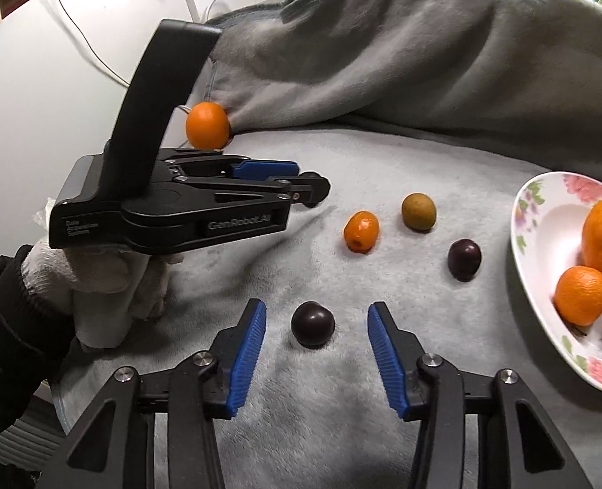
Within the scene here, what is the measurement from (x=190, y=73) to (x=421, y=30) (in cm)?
21.5

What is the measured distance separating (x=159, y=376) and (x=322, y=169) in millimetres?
228

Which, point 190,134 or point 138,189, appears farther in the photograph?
point 190,134

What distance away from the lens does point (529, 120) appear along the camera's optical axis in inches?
6.51

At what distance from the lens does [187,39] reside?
0.255ft

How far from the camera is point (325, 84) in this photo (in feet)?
0.909

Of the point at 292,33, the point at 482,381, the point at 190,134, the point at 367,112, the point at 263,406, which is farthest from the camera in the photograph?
the point at 190,134

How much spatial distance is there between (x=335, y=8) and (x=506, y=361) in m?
0.328

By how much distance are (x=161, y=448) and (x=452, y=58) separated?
369mm

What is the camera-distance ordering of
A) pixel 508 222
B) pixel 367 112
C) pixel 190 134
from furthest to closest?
1. pixel 190 134
2. pixel 367 112
3. pixel 508 222

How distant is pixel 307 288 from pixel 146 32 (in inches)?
17.48

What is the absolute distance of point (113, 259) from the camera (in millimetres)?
121

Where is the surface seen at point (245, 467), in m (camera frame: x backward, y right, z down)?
(-0.101, -0.030, 0.113)

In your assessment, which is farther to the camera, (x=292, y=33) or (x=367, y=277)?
(x=292, y=33)

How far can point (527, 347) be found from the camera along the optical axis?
0.339ft

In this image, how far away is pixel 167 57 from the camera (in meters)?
0.078

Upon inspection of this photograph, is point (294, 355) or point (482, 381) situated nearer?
point (482, 381)

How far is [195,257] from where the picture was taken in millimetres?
217

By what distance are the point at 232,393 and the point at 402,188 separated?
0.200 m

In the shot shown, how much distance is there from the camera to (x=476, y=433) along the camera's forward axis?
0.279 feet

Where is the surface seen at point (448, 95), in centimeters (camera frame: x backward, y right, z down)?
(-20.5, 14.1, -14.4)

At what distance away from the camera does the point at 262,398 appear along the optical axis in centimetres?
12.8

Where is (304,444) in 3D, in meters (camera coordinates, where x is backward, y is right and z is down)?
(-0.106, 0.000, 0.097)
